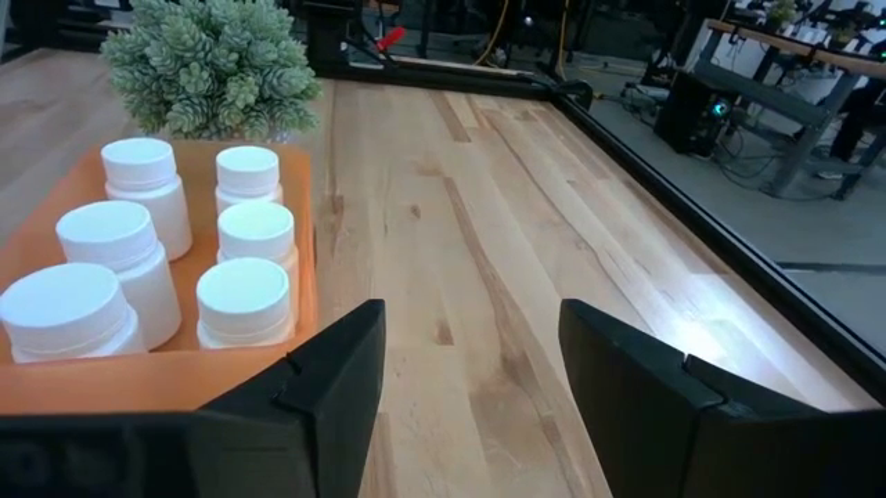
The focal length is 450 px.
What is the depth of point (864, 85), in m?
2.812
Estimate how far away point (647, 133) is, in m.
3.543
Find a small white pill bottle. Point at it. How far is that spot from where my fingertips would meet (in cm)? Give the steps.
Where the fingertips would meet: pixel (483, 324), depth ≈ 10.9 cm
Small white pill bottle: pixel (247, 165), depth ≈ 23.6 cm
Forward = object depth - fingertip depth = 23.6 - 10.9 = 12.7 cm
Right of the fingertips ≈ -11.2 cm
Down from the fingertips ≈ -6.2 cm
Distance = √(forward² + right² + down²) = √(12.7² + (-11.2)² + (-6.2)²) = 18.0 cm
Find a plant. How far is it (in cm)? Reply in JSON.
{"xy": [213, 80], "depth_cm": 31.3}
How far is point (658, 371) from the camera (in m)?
0.070
